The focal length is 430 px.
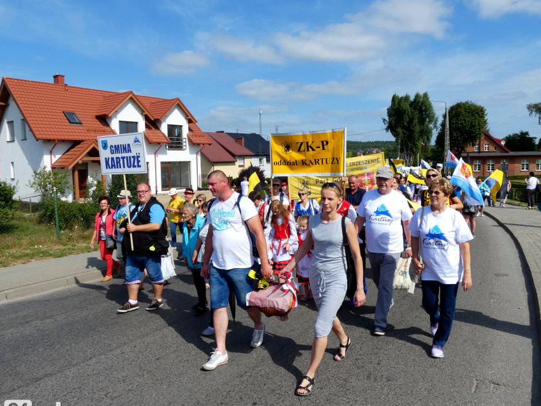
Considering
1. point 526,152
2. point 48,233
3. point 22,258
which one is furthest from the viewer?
point 526,152

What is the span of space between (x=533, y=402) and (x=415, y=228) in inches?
71.4

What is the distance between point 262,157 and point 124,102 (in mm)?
28212

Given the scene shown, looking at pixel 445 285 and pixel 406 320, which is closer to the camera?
pixel 445 285

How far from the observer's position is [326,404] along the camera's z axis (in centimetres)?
360

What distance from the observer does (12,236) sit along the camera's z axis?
11.7 metres

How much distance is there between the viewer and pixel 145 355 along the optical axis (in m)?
4.59

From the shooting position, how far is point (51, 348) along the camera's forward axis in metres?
4.84

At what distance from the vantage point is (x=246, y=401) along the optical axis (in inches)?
145

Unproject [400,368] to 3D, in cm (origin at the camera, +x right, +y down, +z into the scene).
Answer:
(127, 160, 419)

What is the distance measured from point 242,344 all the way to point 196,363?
647 mm

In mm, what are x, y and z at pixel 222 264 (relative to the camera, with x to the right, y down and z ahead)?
(-481, 621, 4348)

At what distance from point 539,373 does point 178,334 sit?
151 inches

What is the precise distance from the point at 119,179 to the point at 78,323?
15.9 meters

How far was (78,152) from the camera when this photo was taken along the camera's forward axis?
23988 mm

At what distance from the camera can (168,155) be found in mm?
31657

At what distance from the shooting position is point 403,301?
20.8ft

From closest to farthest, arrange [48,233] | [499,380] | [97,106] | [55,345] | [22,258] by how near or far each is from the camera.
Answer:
[499,380], [55,345], [22,258], [48,233], [97,106]

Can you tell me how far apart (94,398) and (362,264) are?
104 inches

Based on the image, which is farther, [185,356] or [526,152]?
[526,152]

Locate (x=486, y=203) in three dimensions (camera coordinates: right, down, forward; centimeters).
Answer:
(1226, 5, 2422)

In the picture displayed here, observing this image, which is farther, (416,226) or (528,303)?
(528,303)

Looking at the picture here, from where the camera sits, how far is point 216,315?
4.36 meters
